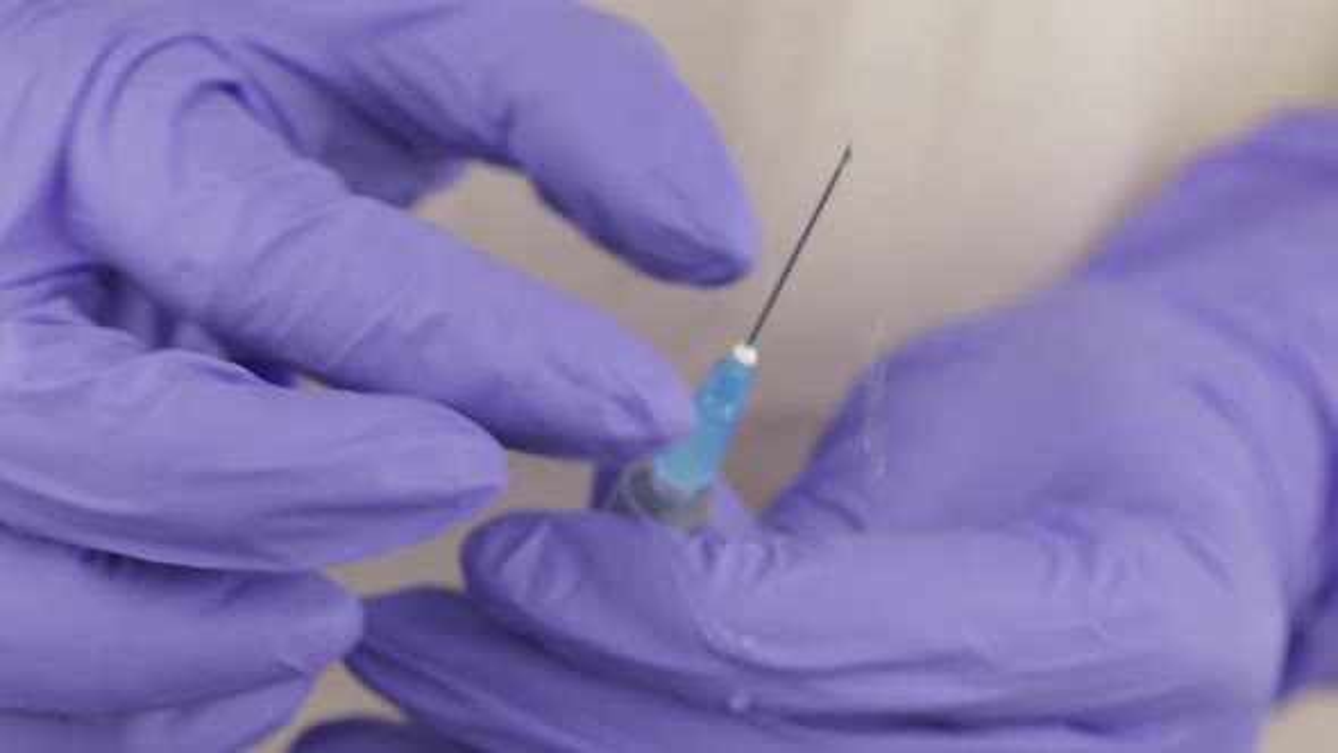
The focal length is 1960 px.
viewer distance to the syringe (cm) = 24.4
